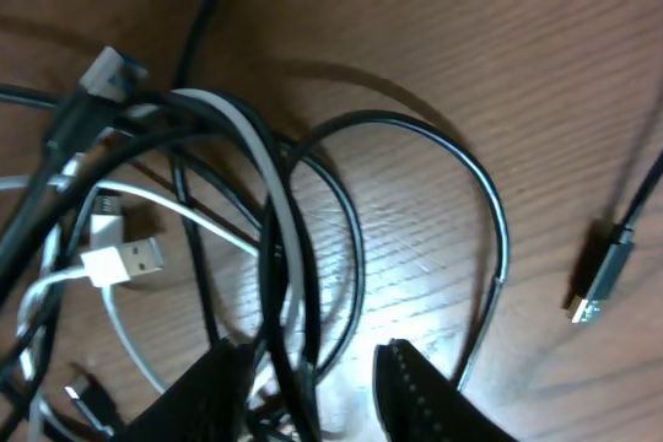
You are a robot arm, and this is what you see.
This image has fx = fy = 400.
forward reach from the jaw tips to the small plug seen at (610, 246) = 7 cm
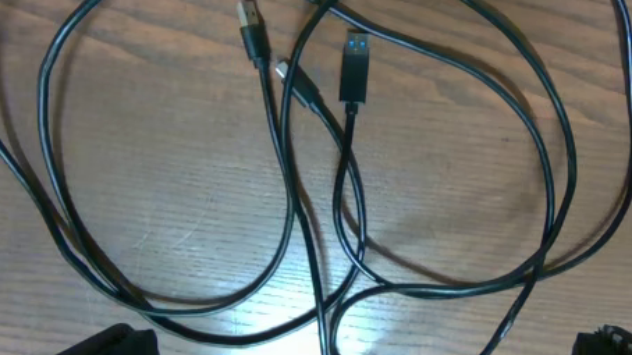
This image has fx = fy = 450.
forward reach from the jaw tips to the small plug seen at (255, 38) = 19 cm
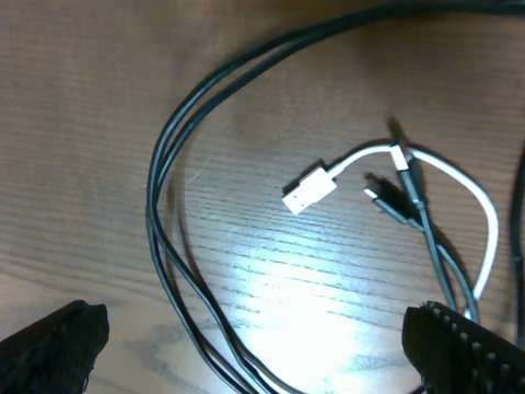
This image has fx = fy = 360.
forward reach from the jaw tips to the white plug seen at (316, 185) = 10 cm
